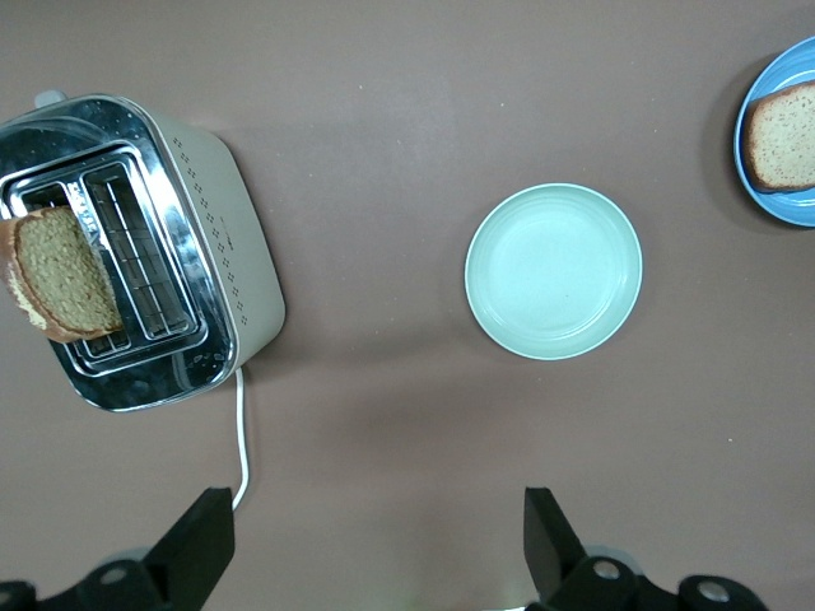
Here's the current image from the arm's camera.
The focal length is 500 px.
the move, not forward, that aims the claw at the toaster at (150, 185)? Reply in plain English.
The end effector points straight at the toaster at (150, 185) after shifting 0.194 m left and 0.141 m up.
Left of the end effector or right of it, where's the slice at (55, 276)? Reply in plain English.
Horizontally, the slice at (55, 276) is offset from the gripper to the left.
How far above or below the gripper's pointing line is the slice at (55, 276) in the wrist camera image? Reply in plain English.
For the arm to point straight at the slice at (55, 276), its up/down shift in the gripper's own frame is 0.070 m up.
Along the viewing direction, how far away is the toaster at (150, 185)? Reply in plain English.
Seen from the camera, the toaster at (150, 185) lies at a depth of 0.383 m.
